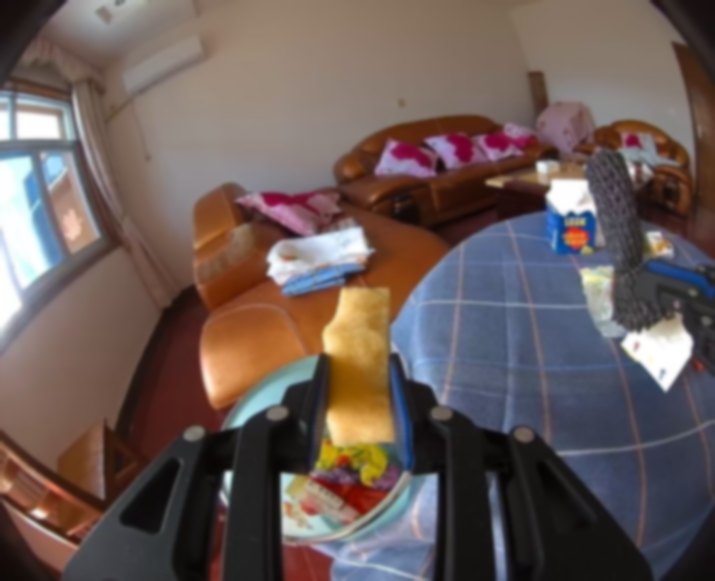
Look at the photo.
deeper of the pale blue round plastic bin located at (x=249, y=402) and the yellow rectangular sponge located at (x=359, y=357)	the pale blue round plastic bin
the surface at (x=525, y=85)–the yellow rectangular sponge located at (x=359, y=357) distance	480.1 cm
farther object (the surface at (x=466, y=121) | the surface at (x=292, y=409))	the surface at (x=466, y=121)
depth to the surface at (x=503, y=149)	210.4 cm
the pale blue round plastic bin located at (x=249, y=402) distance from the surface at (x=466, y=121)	312.0 cm
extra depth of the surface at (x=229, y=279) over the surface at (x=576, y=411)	91.2 cm
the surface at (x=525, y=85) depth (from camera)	267.5 cm
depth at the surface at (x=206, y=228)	121.6 cm
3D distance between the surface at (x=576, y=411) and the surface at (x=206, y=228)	148.0 cm
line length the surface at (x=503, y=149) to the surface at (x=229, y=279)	254.6 cm
